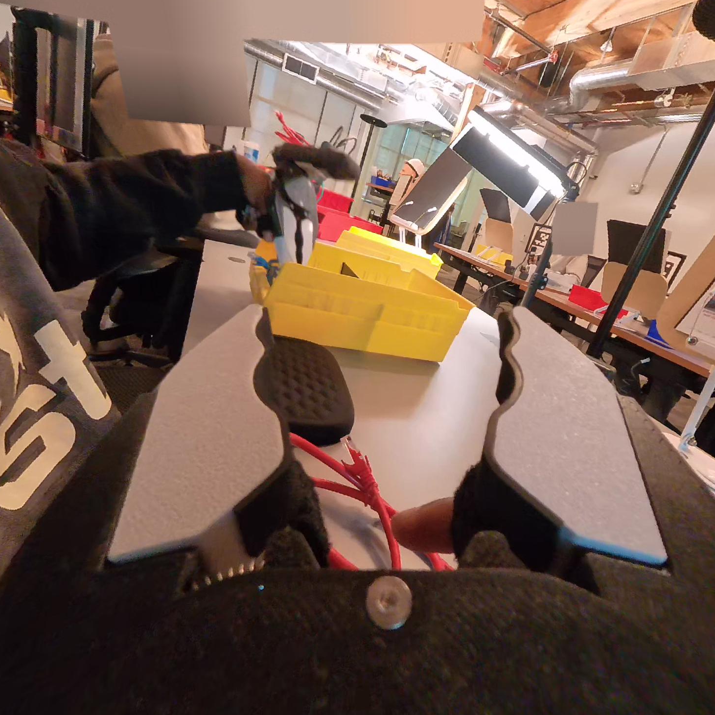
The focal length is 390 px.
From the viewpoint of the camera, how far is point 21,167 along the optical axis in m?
0.32

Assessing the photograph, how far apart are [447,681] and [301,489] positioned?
0.23 meters

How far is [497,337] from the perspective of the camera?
0.86 m

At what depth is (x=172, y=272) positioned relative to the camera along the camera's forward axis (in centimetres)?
110.2

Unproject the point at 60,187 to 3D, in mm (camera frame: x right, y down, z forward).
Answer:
(-267, -157, 372)

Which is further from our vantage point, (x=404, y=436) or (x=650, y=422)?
(x=404, y=436)

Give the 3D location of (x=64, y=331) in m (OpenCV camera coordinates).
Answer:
(-0.178, -0.018, 0.258)

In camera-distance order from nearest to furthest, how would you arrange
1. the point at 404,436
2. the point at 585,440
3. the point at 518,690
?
the point at 518,690
the point at 585,440
the point at 404,436

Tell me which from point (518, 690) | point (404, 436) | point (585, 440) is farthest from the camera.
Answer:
point (404, 436)

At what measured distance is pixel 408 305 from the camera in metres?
0.52

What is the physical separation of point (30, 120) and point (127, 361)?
3.564 ft

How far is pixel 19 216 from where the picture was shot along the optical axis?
309mm

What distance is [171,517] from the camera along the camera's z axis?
0.223 feet

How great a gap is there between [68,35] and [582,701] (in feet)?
2.56

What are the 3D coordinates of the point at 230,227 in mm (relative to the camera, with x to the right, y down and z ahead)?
(-315, -335, 1010)

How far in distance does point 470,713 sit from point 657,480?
0.05 metres

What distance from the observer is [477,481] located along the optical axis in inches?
3.27

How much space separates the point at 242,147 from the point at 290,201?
2.63 m

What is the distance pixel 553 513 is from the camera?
6.4 centimetres

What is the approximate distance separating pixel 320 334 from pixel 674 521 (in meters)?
0.47

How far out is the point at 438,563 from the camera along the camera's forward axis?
0.848 ft

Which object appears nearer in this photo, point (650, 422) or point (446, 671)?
point (446, 671)
